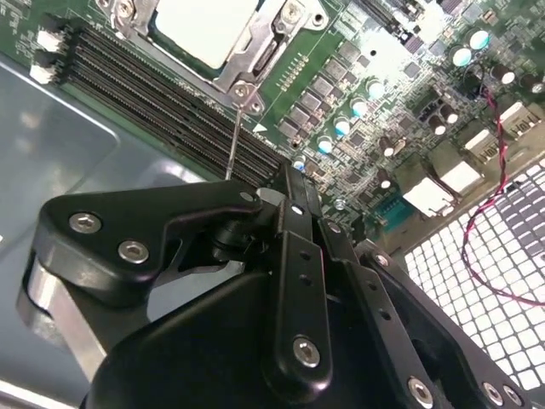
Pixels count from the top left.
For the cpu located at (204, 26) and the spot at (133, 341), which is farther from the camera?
the cpu located at (204, 26)
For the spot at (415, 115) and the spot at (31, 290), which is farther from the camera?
the spot at (415, 115)
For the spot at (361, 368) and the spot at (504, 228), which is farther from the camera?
the spot at (504, 228)
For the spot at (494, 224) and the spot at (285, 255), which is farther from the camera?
the spot at (494, 224)
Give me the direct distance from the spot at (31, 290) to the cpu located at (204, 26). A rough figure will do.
144 mm
